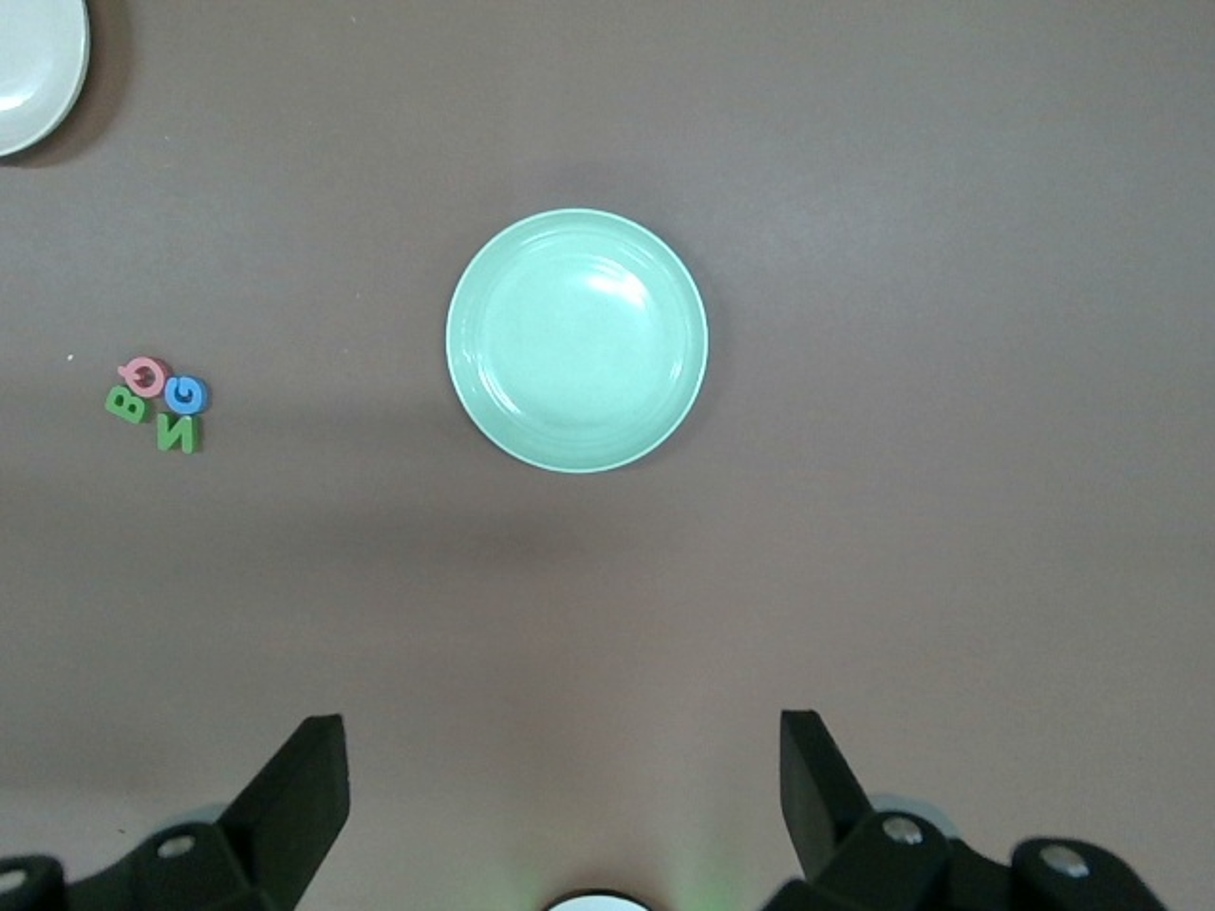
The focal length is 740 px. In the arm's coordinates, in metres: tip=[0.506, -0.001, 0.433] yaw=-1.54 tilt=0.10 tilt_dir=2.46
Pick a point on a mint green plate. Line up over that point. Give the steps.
Mint green plate: at (576, 321)
Spot straight below the gripper: (626, 432)
Offset right in the image ≈ -0.039 m
Offset up in the image ≈ 0.086 m
Image right, in the arm's axes = (cos(yaw), sin(yaw)) = (cos(-1.54), sin(-1.54)) = (0.031, -1.000)
Image up, in the arm's axes = (-sin(yaw), cos(yaw)) = (1.000, 0.031)
Move = offset right × image right + offset up × image up = -0.039 × (0.031, -1.000) + 0.086 × (1.000, 0.031) = (0.085, 0.042) m
Goal = tip + move = (0.506, -0.001) + (0.085, 0.042) = (0.591, 0.041) m
Distance to move = √(0.085² + 0.042²) = 0.095 m
Lined up before moving (within 0.02 m)? 0.095 ≥ 0.02, so no
